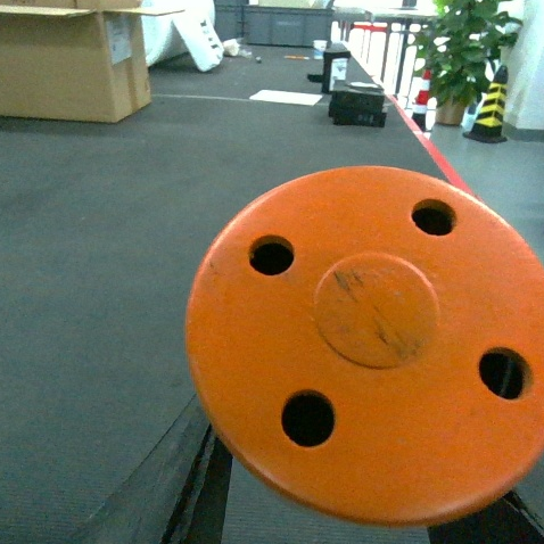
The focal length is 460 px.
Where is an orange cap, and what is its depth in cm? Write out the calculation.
Position in the image: (378, 340)
Endpoints: (377, 167), (377, 522)
Span in pixels = 522 - 167 = 355 px
True span ≈ 5.5 cm
Distance from the camera = focal length × true span / span in pixels = 460 × 5.5 / 355 = 7.1 cm
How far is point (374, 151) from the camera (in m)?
1.029
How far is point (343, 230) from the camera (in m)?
0.069
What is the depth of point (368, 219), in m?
0.069
